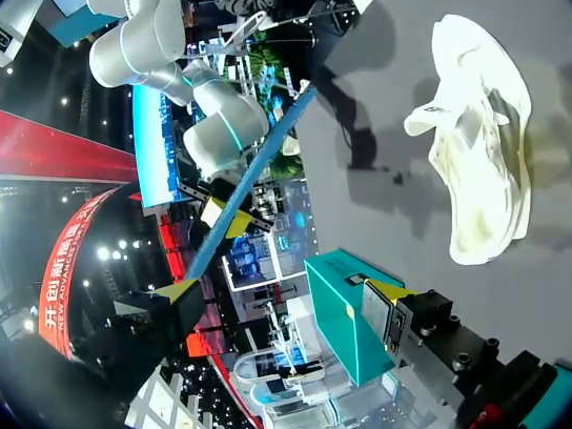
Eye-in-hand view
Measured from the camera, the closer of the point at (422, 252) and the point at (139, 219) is the point at (422, 252).
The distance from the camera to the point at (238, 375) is 503 centimeters.
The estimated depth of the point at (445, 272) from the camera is 31 centimeters.
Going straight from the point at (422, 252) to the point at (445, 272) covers 7 centimeters.
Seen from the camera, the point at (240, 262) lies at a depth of 592 centimeters.
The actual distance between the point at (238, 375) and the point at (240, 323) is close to 167 centimeters.
